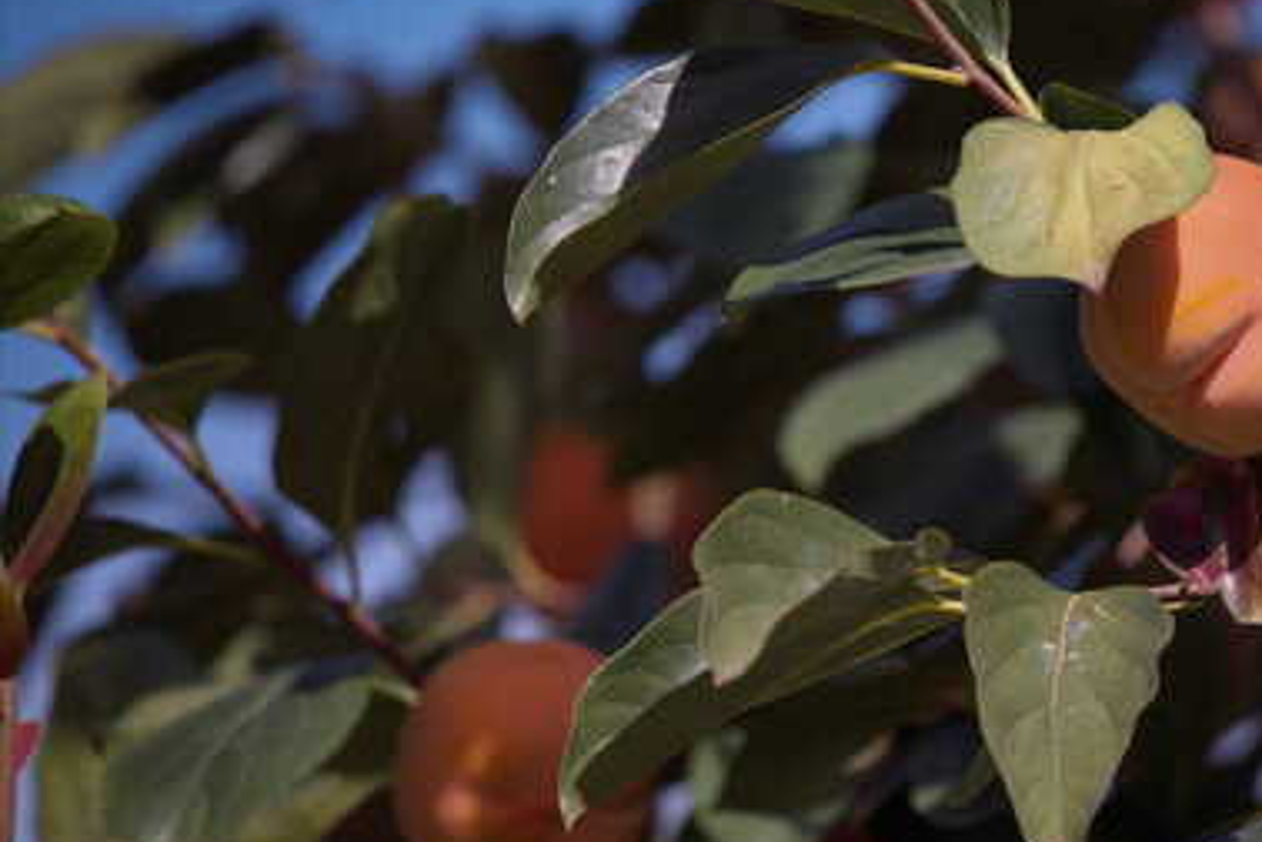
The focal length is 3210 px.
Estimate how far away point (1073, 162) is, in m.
0.721
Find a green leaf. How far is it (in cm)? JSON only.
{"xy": [699, 706], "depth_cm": 76.6}
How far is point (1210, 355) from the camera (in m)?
0.740
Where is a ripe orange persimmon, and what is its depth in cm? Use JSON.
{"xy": [1240, 312], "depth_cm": 73.7}
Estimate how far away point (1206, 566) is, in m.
0.784
